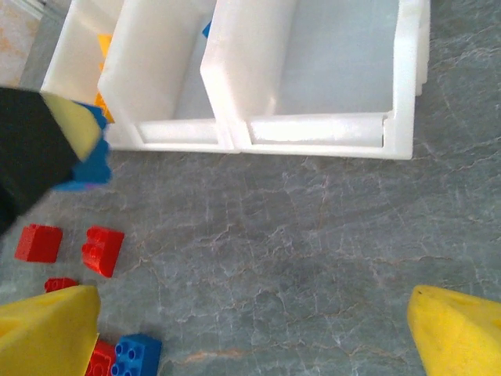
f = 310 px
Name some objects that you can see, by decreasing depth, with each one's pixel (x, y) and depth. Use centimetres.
- yellow toy brick: [99, 101], 36.7 cm
- red toy brick: [37, 243], 35.5 cm
- yellow toy brick: [104, 41], 30.7 cm
- red toy brick: [101, 251], 30.4 cm
- red toy brick: [103, 356], 26.4 cm
- white plastic divided bin: [337, 77], 24.1 cm

